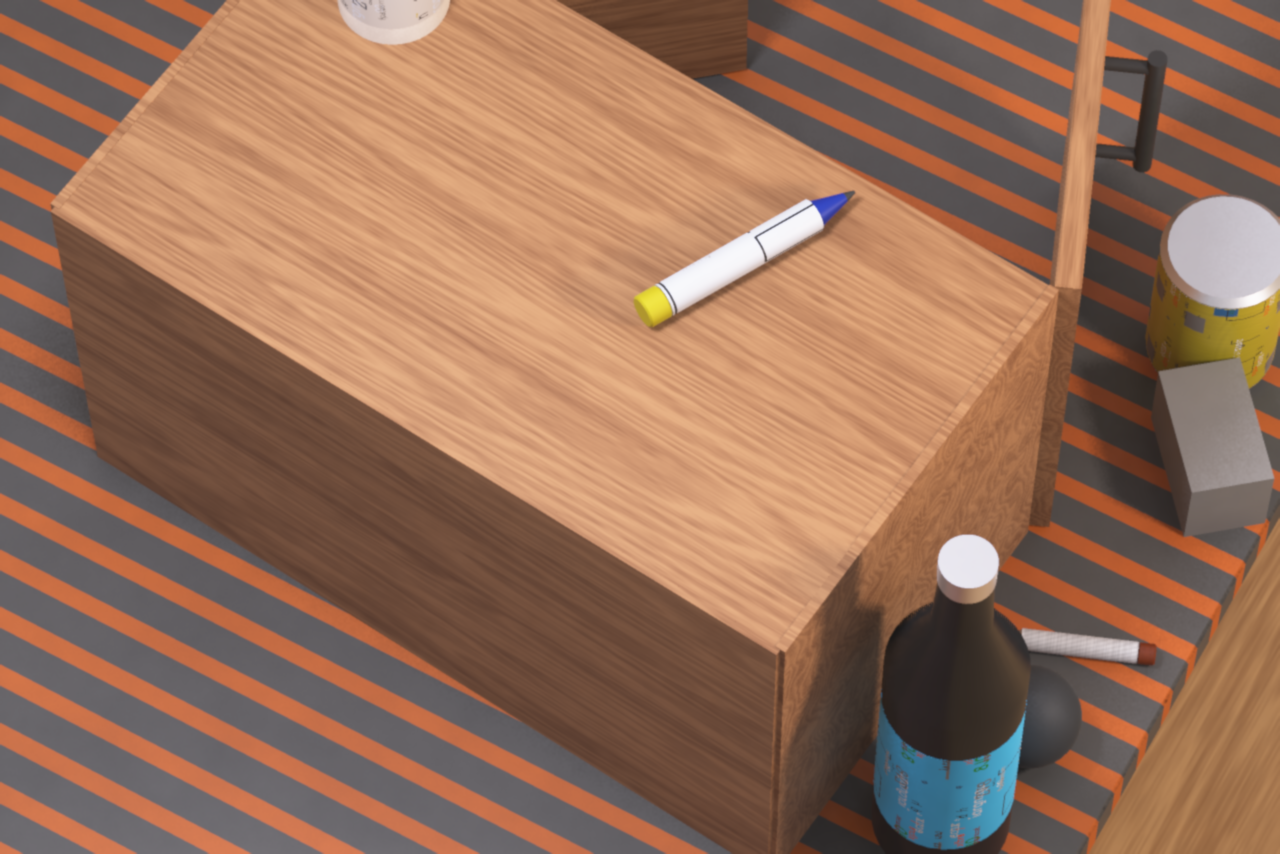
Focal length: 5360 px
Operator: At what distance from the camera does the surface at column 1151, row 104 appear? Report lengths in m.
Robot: 3.0 m.
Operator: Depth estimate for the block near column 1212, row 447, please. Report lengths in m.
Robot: 3.0 m.
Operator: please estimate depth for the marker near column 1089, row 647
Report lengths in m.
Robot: 3.0 m.
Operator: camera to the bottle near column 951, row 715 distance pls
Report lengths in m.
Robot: 2.7 m.
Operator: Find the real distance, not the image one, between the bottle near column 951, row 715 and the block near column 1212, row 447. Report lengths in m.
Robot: 0.3 m.
